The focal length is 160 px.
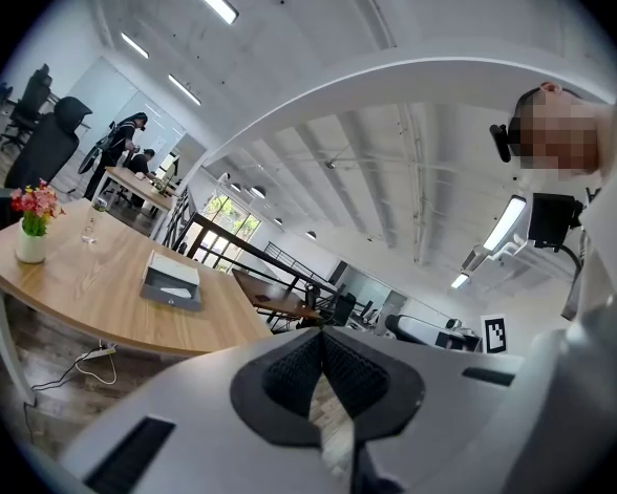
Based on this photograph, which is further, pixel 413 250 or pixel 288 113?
pixel 413 250

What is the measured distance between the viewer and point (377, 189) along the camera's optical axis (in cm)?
362.6

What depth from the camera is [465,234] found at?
2.564m

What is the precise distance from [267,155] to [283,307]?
5.430 meters

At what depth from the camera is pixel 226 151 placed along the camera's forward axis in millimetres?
2978

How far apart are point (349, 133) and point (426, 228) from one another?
269.7cm

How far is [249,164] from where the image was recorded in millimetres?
6015

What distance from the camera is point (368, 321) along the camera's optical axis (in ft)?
10.579

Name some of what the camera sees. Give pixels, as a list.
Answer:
- box (170, 283)

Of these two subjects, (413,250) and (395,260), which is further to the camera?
(395,260)

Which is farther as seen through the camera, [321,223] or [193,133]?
[321,223]

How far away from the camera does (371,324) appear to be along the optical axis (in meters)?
3.218

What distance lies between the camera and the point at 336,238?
671.8 centimetres

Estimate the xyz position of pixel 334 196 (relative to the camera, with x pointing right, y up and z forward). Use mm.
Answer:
(868, 1726, 5219)

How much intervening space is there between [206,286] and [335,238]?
6.191m

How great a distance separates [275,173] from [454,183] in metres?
5.643

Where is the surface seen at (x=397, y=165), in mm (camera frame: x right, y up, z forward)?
(1682, 1582, 2582)

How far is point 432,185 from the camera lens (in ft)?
7.109
